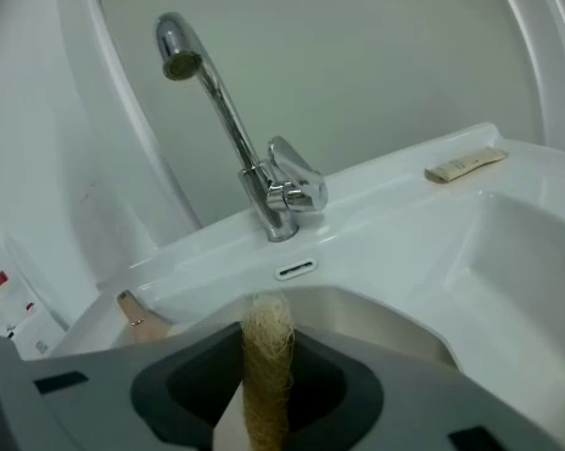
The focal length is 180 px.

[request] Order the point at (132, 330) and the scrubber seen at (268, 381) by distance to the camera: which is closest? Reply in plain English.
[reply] Between the point at (132, 330) and the scrubber seen at (268, 381), the one that comes first in depth is the scrubber seen at (268, 381).
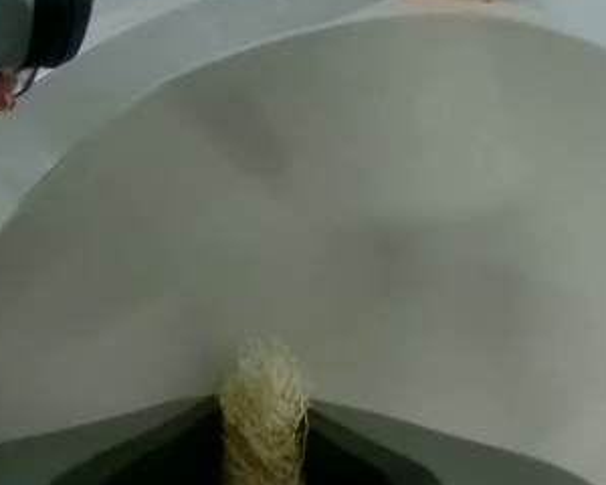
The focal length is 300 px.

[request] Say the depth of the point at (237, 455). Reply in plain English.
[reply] The depth of the point at (237, 455) is 84 mm.
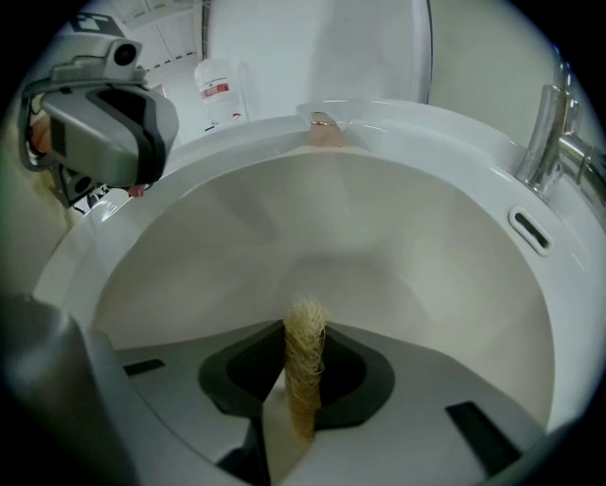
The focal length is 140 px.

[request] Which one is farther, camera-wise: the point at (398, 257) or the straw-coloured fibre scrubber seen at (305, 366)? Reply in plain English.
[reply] Of the point at (398, 257) and the straw-coloured fibre scrubber seen at (305, 366), the one farther from the camera is the point at (398, 257).
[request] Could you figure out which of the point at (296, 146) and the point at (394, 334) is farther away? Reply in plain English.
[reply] Given the point at (296, 146) and the point at (394, 334), the farther one from the lens is the point at (296, 146).
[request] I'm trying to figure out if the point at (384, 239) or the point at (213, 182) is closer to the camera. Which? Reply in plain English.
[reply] The nearer to the camera, of the point at (384, 239) and the point at (213, 182), is the point at (213, 182).
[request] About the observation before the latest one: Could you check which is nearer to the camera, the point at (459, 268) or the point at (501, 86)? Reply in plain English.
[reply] Looking at the point at (459, 268) and the point at (501, 86), the camera sits closer to the point at (501, 86).
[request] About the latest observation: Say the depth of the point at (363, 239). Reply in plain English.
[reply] The estimated depth of the point at (363, 239) from the camera is 147 mm.
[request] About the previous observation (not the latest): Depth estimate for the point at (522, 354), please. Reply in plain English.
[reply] Measured from the camera, the point at (522, 354) is 119 mm away.
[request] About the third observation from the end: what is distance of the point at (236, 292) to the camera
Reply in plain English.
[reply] The point at (236, 292) sits 231 mm from the camera.
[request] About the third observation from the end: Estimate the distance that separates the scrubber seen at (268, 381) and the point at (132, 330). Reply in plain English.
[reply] distance from the scrubber seen at (268, 381) to the point at (132, 330) is roughly 257 mm
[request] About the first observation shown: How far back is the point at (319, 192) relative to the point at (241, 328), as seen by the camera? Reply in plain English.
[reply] From the viewpoint, the point at (319, 192) is farther than the point at (241, 328) by approximately 102 mm.
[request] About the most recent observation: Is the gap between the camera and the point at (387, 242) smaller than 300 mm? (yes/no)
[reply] Yes
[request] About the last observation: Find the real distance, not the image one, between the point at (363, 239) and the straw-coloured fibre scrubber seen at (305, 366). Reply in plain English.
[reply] Measured point to point, the point at (363, 239) and the straw-coloured fibre scrubber seen at (305, 366) are 128 mm apart.
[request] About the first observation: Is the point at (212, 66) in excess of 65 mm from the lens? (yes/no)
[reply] Yes
